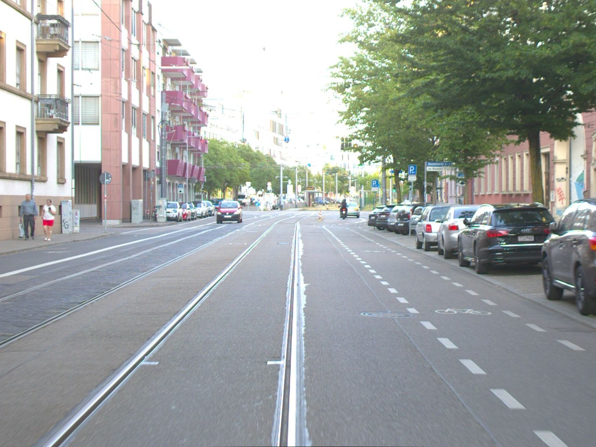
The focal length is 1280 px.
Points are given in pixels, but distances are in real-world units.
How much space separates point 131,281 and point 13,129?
2433 cm

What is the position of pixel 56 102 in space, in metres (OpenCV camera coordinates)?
(-10.21, -5.07, 53.88)

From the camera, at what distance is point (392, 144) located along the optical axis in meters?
63.0

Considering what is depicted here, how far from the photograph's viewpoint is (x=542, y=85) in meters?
31.2

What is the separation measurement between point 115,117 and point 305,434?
72128 mm

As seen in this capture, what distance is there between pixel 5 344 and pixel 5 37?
32.6 m

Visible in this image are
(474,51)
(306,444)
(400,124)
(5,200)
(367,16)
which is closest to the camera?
(306,444)

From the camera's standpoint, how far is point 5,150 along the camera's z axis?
4465 centimetres

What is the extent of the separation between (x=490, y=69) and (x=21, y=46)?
72.0ft

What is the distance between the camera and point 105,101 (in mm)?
79194

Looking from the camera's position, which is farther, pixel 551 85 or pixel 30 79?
pixel 30 79

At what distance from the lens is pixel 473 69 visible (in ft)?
101

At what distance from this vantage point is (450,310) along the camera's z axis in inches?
725

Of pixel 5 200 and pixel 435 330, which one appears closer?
pixel 435 330

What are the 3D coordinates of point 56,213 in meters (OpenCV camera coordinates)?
(-9.04, -0.38, 47.93)

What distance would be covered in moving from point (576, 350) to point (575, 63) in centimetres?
1740

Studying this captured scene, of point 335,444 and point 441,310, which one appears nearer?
point 335,444

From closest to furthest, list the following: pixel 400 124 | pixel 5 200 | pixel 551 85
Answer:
pixel 551 85, pixel 5 200, pixel 400 124

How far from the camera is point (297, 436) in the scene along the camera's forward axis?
8.49m

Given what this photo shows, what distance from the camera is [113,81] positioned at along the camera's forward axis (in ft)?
259

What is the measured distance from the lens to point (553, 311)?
1873 cm

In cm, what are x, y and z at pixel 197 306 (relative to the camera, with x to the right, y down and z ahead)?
(-142, 117, 1808)

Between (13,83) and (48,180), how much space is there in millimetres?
7124
